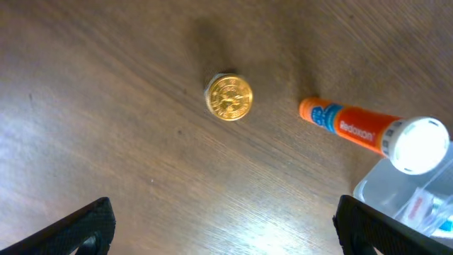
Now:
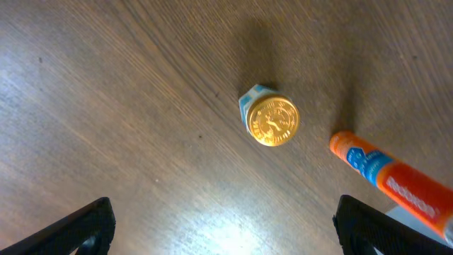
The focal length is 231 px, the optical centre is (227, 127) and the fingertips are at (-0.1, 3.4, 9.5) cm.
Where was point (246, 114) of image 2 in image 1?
[207, 98]
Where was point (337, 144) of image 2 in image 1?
[304, 110]
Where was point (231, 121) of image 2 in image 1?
[203, 111]
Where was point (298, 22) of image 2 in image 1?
[237, 12]
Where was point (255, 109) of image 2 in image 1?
[211, 91]
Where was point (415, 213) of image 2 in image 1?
[361, 142]
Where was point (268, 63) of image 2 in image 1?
[221, 53]
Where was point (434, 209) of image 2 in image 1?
[372, 133]
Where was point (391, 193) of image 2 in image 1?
[345, 133]
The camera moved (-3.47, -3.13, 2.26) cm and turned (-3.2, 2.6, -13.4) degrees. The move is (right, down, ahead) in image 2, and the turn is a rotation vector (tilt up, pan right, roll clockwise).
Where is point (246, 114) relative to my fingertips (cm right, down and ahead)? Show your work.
Same point in image 1: (207, 98)
Lens distortion: small
With the camera's turn undone = (207, 98) rotated by (3.2, -2.6, 13.4) degrees = (205, 80)
Parallax in x = 205 − 246 = -41 px
Pixels from centre = 205 − 227 = -22 px
Depth = (focal length × move right − pixels from centre × move ahead) / parallax = (231 × (-3.47) − (-22) × 2.26) / (-41) = (-801.57 − (-49.72)) / (-41) = -751.85 / (-41) = 18.3 cm
Right of the camera = (x − centre x) × depth / focal length = (246 − 227) × 18.3 / 231 = 1.5 cm
Down from the camera = (y − centre y) × depth / focal length = (114 − 127) × 18.3 / 231 = -1.0 cm
From the fingertips = (right, down, depth) − fingertips = (1.5, -1.0, 18.3) − (-0.1, 3.4, 9.5) = (1.6, -4.4, 8.8) cm
If I closed now, would that point be between the fingertips? no
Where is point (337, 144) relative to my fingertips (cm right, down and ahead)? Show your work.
Same point in image 1: (304, 110)
Lens distortion: small
With the camera's turn undone = (304, 110) rotated by (3.2, -2.6, 13.4) degrees = (296, 114)
Parallax in x = 296 − 337 = -41 px
Pixels from centre = 296 − 227 = 69 px
Depth = (focal length × move right − pixels from centre × move ahead) / parallax = (231 × (-3.47) − 69 × 2.26) / (-41) = (-801.57 − 155.94) / (-41) = -957.51 / (-41) = 23.4 cm
Right of the camera ≈ 11.3 cm
Down from the camera ≈ 1.7 cm
From the fingertips = (right, down, depth) − fingertips = (11.3, 1.7, 23.4) − (-0.1, 3.4, 9.5) = (11.4, -1.7, 13.9) cm
If I closed now, would that point be between the fingertips? no
